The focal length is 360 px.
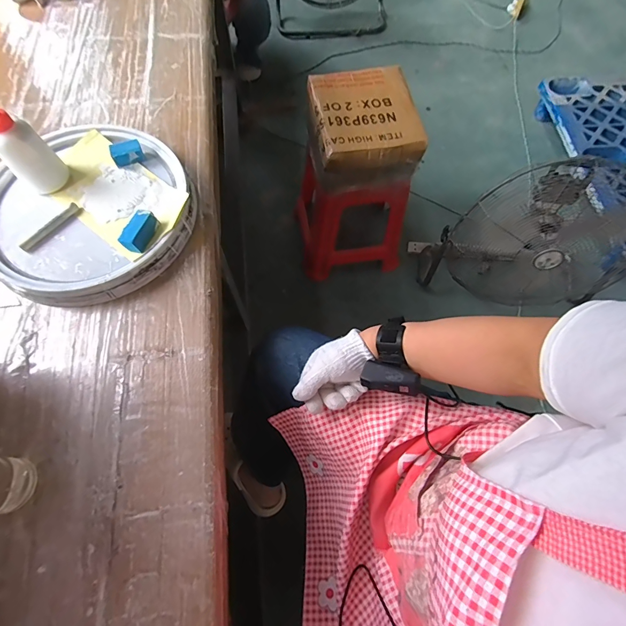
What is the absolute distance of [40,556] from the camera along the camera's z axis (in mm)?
385

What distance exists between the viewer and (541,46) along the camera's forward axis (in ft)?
6.28

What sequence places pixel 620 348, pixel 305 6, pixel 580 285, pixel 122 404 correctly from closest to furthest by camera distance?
pixel 620 348
pixel 122 404
pixel 580 285
pixel 305 6

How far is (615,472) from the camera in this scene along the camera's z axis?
184 mm

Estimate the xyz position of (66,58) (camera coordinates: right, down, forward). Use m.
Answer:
(-0.468, -0.483, 0.691)

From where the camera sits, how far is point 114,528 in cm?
39.9

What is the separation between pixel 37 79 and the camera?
0.66 m

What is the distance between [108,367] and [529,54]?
241.8 cm

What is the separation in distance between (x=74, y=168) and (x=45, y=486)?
449 millimetres

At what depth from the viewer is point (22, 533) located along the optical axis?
1.293 feet

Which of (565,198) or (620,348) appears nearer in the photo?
(620,348)

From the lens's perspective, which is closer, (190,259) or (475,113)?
(190,259)

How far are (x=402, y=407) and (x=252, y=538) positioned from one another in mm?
599

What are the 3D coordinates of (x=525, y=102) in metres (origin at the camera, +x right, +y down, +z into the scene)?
(1.020, -1.010, 1.751)

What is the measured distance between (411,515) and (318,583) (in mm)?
239

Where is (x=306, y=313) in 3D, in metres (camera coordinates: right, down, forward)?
(-0.023, 0.003, 1.362)

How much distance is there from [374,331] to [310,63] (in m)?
1.85

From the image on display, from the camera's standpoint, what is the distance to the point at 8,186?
534 mm

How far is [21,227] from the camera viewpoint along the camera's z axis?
52.0 cm

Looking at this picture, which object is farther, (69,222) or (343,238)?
(343,238)

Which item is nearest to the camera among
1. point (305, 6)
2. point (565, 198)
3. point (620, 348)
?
point (620, 348)

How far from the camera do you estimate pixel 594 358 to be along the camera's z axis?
9.78 inches

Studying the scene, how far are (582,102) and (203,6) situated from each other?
1.62 m
